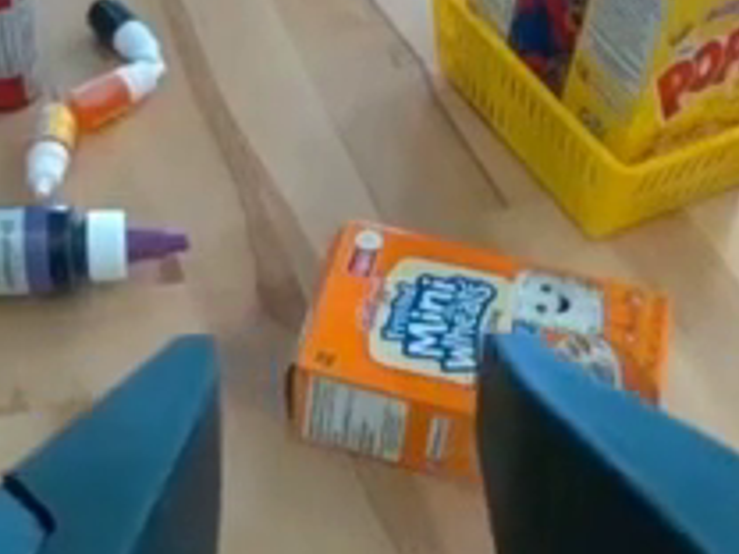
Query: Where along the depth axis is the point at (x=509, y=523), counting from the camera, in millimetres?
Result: 100 millimetres
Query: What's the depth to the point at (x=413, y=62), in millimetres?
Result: 566 millimetres
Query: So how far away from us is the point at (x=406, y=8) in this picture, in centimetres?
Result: 59.3 centimetres
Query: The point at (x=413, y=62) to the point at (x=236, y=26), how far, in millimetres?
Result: 90 millimetres
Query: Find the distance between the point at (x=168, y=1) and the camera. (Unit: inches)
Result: 22.8 inches
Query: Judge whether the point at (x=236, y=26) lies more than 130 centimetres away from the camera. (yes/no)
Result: no
